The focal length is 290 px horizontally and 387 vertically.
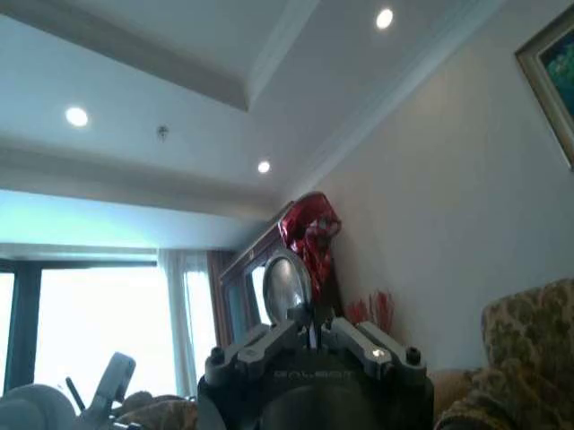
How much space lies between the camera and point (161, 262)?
121.22 inches

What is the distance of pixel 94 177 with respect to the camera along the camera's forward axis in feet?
6.906

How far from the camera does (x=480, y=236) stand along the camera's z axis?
160.2 cm

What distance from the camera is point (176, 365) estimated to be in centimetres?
289.4

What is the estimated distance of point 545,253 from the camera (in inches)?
54.88

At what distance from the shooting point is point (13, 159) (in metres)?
1.852

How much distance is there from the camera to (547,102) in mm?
1376

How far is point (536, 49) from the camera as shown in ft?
4.609
